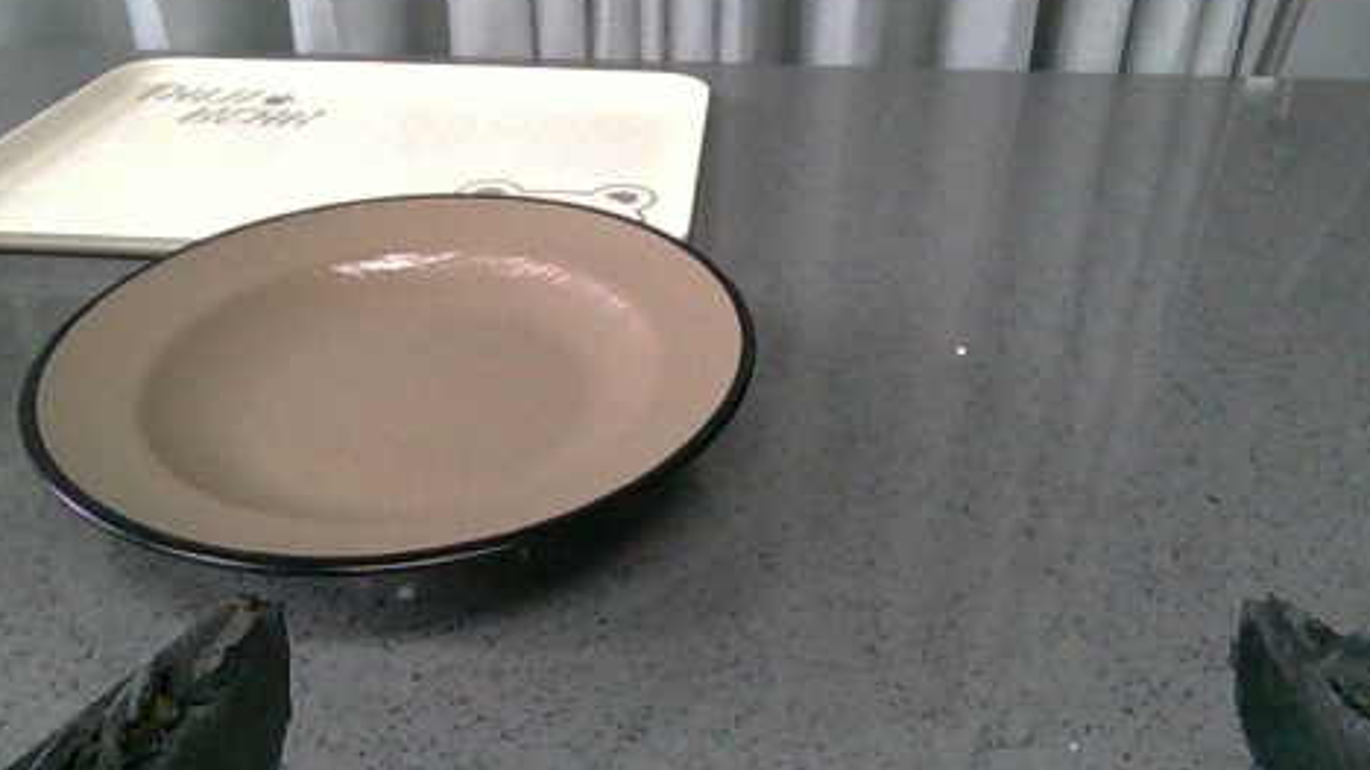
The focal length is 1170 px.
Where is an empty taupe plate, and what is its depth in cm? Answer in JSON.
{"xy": [671, 282], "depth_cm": 41.7}
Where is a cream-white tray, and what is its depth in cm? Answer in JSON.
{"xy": [288, 136], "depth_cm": 67.1}
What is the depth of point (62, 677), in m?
0.31
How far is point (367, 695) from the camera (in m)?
0.31
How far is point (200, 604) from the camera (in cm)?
33.6
